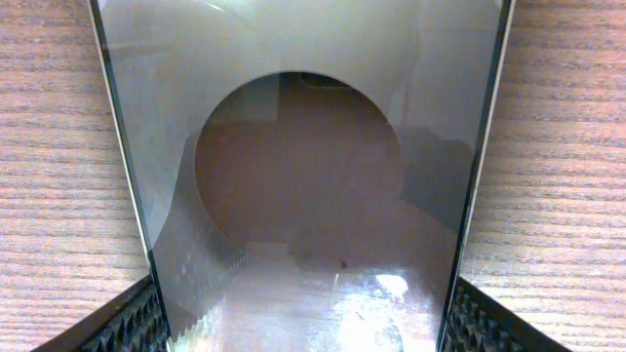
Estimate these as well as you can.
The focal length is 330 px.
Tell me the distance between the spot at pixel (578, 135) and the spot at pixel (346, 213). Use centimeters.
Approximately 5.7 centimetres
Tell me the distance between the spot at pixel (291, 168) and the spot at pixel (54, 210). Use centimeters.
Approximately 6.5 centimetres
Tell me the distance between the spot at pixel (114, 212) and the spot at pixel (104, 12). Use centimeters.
Approximately 4.9 centimetres
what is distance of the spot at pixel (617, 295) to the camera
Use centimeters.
Approximately 9.5 centimetres
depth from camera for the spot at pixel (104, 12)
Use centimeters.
Approximately 6.4 centimetres
